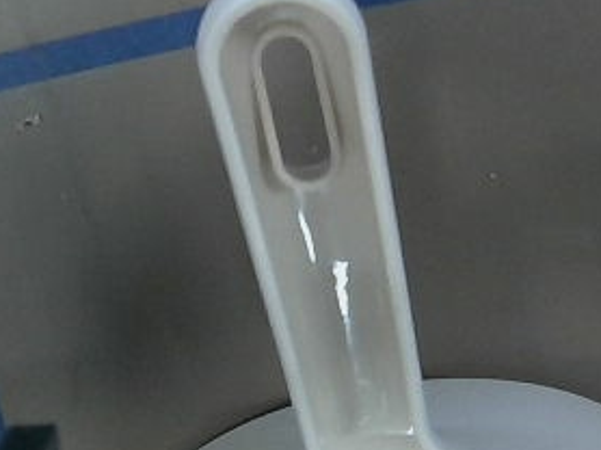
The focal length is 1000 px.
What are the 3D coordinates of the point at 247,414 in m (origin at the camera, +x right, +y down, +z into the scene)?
(-0.016, 0.057, 0.303)

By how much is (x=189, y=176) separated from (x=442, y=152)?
0.072 m

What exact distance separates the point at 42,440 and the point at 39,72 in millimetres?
156

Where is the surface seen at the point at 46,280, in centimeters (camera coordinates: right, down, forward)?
(-7.4, 1.6, 29.0)

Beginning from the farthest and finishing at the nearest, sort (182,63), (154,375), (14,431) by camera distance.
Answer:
(154,375) → (182,63) → (14,431)

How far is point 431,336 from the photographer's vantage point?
11.70 inches

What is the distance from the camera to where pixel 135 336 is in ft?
0.967

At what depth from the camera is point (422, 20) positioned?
27.2 cm

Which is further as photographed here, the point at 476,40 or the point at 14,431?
the point at 476,40

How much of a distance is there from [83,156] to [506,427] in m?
0.140

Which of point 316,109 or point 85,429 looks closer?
point 316,109

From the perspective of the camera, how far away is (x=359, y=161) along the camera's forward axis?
0.282 m

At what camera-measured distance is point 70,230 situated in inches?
11.25

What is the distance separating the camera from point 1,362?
29.6 cm

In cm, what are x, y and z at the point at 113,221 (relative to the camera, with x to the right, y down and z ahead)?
(-5.4, -0.1, 28.5)

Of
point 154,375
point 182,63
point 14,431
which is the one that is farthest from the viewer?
point 154,375

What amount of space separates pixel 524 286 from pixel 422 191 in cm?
4.2

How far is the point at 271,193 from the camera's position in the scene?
284 millimetres

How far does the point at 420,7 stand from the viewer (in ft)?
0.890

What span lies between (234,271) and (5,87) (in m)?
0.082

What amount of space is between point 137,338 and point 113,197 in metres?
0.043

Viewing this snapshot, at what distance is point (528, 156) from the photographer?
283 mm
